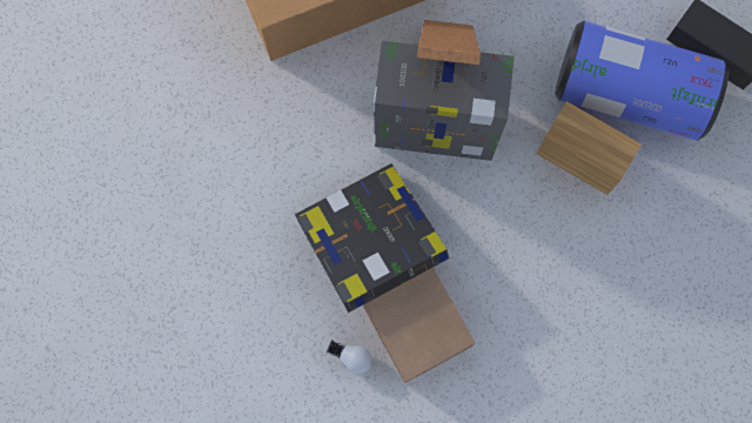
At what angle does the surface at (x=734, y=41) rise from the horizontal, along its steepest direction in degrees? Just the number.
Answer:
0
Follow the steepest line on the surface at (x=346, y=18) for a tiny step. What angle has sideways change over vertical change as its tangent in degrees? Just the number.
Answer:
0
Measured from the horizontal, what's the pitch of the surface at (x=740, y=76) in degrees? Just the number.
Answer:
89
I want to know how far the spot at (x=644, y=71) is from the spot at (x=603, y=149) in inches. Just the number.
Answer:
3
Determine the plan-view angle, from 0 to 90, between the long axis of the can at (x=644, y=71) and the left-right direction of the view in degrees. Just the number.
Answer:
17
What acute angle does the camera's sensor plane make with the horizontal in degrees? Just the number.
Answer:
12
